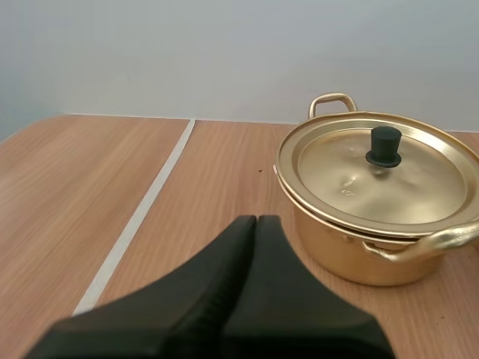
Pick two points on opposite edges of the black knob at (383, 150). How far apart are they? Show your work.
True size ≈ 3.2 cm
Endpoints: (383, 125), (383, 166)
Size in pixels = 166 − 125 = 41 px
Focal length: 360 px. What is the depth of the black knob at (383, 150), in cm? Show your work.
Distance from the camera = focal length × true size ÷ size in pixels = 360 × 3.2 ÷ 41 = 28.1 cm
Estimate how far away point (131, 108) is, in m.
0.496
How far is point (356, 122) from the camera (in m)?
0.348
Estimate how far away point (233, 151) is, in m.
0.435
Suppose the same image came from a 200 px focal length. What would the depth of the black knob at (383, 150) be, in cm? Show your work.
Distance from the camera = focal length × true size ÷ size in pixels = 200 × 3.2 ÷ 41 = 15.6 cm
